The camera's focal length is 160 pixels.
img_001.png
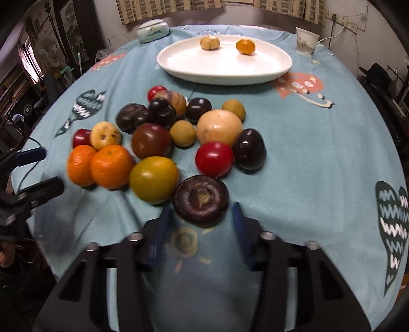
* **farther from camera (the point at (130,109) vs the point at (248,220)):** the point at (130,109)
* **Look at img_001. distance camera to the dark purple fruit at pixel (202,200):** 11.3 cm
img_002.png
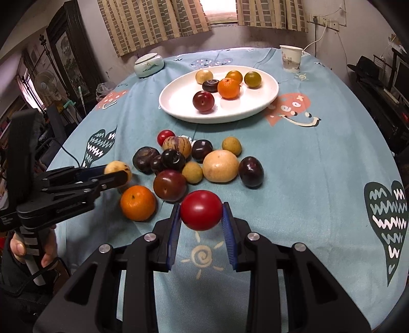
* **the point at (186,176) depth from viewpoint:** 19.4 cm
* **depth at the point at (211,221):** 10.6 cm
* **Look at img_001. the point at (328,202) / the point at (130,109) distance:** 24.4 cm
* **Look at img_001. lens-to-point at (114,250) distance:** 6.7 cm
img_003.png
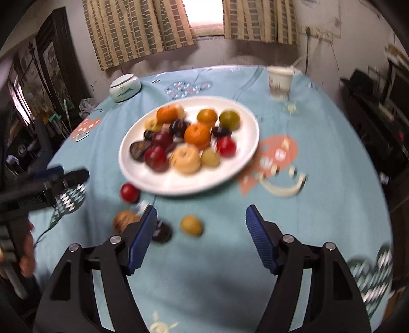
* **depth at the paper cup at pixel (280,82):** 31.1 cm
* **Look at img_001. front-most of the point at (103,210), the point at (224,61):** the point at (103,210)
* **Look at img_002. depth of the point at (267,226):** 15.0 cm
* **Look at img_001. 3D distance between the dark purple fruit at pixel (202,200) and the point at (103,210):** 10.3 cm
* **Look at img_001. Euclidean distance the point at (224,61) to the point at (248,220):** 29.1 cm
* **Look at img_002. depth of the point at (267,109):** 26.7 cm
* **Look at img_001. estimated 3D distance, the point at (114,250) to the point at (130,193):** 7.8 cm
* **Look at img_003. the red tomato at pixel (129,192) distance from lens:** 21.8 cm
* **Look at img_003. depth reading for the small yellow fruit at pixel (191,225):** 17.5 cm
